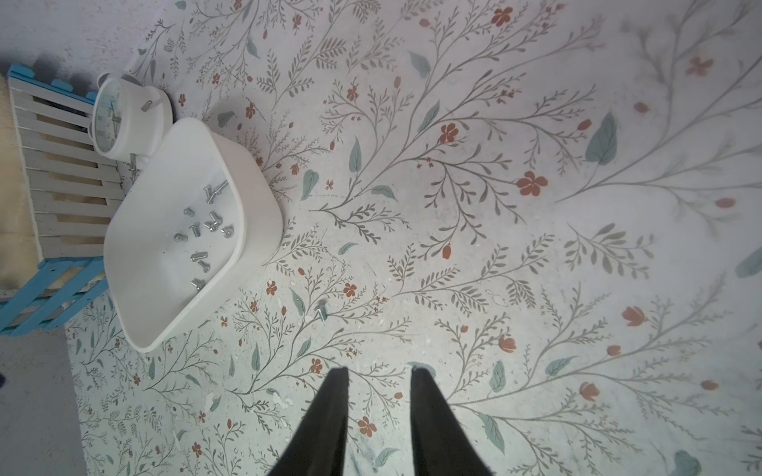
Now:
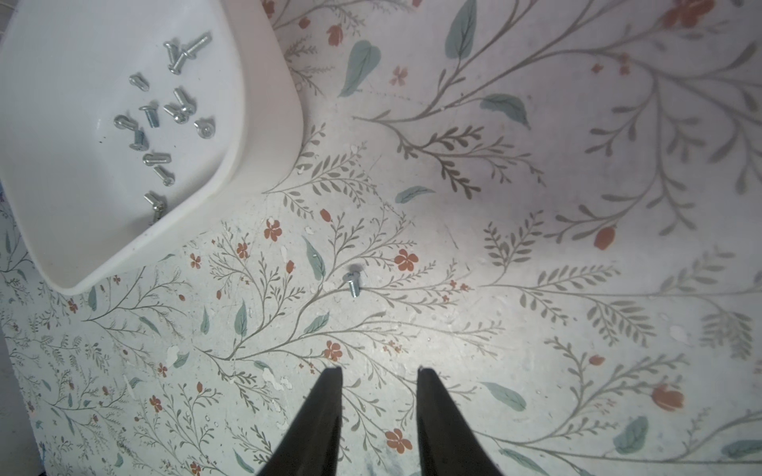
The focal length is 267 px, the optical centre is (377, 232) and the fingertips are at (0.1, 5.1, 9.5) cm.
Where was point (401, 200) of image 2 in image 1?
[341, 253]
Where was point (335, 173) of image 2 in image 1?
[304, 244]
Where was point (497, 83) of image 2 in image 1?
[376, 180]
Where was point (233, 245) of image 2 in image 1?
[248, 304]
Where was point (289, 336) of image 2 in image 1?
[288, 362]
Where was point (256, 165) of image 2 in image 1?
[254, 247]
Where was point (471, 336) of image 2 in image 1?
[395, 331]
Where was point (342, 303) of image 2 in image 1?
[317, 328]
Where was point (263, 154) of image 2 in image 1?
[257, 240]
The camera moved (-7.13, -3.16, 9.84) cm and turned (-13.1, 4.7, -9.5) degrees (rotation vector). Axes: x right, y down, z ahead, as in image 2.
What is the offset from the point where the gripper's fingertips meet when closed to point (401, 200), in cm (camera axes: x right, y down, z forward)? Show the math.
Same point in image 1: (341, 253)
Lens distortion: small
Corrected for the turn = (341, 253) rotated by (13.1, -4.7, 9.5) degrees = (320, 183)
Disparity in x = 320 - 401 = -81 px
Pixels from centre = 320 - 377 = -57 px
Depth = (focal length · move right - pixels from centre · move ahead) / disparity = (267 · (-7.13) - (-57) · 9.84) / (-81) = (-1903.71 - (-560.88)) / (-81) = -1342.83 / (-81) = 16.6 cm
Right of the camera ≈ 1.4 cm
Down from the camera ≈ -1.8 cm
From the fingertips = (right, down, depth) - fingertips = (1.4, -1.8, 16.6) - (0.1, 5.1, 9.5) = (1.3, -6.9, 7.1) cm
If I closed now, would that point be between the fingertips? no
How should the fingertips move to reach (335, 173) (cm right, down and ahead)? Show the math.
Same point in image 1: (304, 244)
Lens distortion: small
Corrected for the turn = (304, 244) rotated by (13.1, -4.7, 9.5) degrees = (282, 167)
Disparity in x = 282 - 335 = -53 px
Pixels from centre = 282 - 377 = -95 px
Depth = (focal length · move right - pixels from centre · move ahead) / disparity = (267 · (-7.13) - (-95) · 9.84) / (-53) = (-1903.71 - (-934.8)) / (-53) = -968.91 / (-53) = 18.3 cm
Right of the camera ≈ -2.8 cm
Down from the camera ≈ -3.8 cm
From the fingertips = (right, down, depth) - fingertips = (-2.8, -3.8, 18.3) - (0.1, 5.1, 9.5) = (-2.9, -8.9, 8.8) cm
If I closed now, would that point be between the fingertips? no
